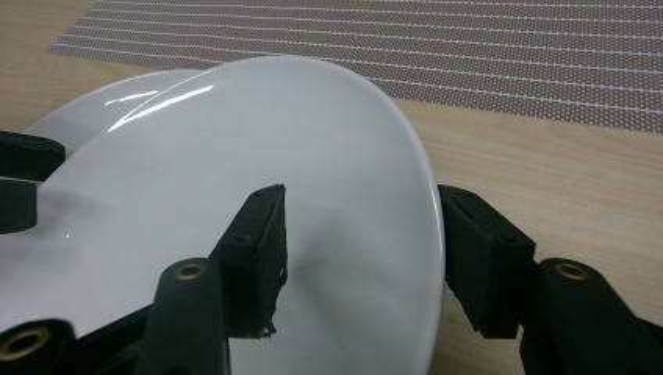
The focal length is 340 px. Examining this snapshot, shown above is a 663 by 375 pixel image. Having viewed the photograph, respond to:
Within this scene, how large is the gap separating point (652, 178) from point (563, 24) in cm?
10.5

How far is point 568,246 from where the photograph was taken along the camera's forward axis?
0.13m

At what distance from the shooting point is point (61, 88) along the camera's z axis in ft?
0.87

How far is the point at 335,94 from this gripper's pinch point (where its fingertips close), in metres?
0.05

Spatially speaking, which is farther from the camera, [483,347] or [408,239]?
[483,347]

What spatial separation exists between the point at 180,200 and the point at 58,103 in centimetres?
17.8

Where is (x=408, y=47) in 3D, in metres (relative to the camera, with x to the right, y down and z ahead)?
(0.049, -0.087, 0.208)

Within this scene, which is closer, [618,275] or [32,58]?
[618,275]

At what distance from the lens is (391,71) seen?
0.20 meters

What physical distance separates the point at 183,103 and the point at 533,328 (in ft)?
0.59

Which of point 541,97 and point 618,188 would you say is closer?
point 618,188

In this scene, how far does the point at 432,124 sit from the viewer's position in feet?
0.58

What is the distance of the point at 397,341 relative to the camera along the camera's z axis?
8.6cm

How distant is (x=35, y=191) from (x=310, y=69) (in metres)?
0.13

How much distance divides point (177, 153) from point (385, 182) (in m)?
0.12

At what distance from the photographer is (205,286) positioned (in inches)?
2.46

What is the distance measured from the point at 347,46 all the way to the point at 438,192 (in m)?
0.16

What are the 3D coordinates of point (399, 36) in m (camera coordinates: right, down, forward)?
(0.044, -0.097, 0.215)

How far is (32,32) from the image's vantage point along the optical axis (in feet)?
1.07

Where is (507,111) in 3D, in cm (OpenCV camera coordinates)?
(9.0, -3.9, 17.1)

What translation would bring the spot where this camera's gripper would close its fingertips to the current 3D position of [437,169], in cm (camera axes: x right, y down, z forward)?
(4.2, -1.7, 5.0)

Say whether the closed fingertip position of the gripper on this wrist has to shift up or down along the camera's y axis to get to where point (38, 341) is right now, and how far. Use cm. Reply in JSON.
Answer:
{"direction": "down", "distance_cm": 1.7}

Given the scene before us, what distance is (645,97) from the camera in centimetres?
16.0

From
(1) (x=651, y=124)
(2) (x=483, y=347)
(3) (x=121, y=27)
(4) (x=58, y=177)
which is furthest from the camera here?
(3) (x=121, y=27)

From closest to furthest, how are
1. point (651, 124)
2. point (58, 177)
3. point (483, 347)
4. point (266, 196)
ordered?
point (266, 196), point (483, 347), point (651, 124), point (58, 177)

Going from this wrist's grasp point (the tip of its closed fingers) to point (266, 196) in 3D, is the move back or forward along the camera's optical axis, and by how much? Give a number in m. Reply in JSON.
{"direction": "back", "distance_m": 0.020}

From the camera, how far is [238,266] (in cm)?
6.8
